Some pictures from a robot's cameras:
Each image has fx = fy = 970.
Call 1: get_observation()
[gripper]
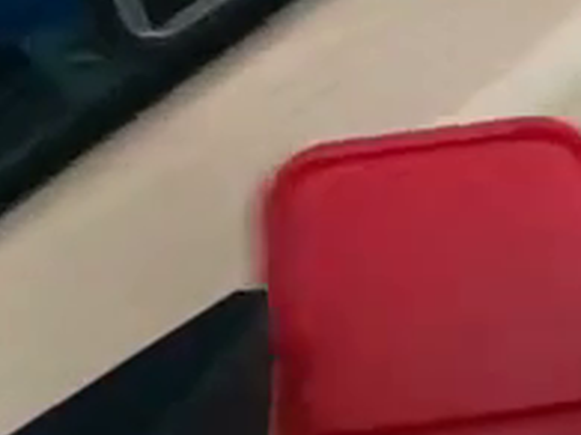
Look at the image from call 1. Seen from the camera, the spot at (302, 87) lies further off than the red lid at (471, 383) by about 12 cm.
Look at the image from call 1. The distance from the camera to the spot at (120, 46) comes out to 22 cm.
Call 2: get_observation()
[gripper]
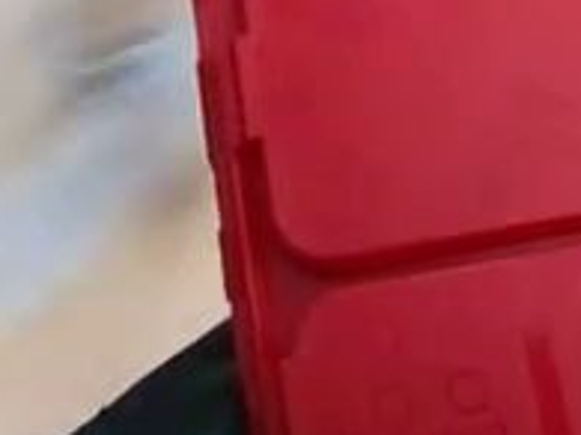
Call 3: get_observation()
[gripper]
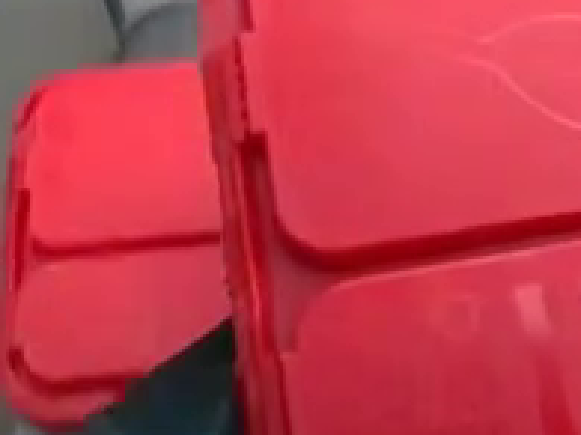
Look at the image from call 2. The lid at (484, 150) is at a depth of 8 cm.
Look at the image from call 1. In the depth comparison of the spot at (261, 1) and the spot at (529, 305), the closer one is the spot at (529, 305).
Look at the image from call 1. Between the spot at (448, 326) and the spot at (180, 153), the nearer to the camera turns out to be the spot at (448, 326).
